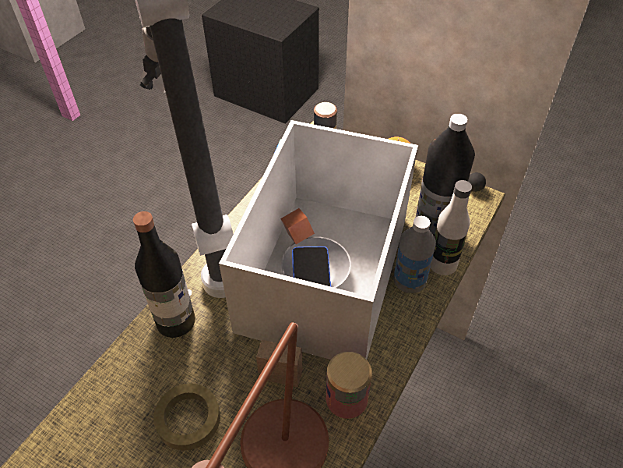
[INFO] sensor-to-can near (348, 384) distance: 1.0 m
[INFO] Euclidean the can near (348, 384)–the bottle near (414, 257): 0.3 m
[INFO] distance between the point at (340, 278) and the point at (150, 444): 0.5 m
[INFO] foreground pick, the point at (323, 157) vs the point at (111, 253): The point at (323, 157)
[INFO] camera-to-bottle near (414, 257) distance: 1.1 m
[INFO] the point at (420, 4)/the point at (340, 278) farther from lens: The point at (420, 4)
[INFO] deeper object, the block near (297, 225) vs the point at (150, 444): The block near (297, 225)
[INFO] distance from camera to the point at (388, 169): 1.2 m
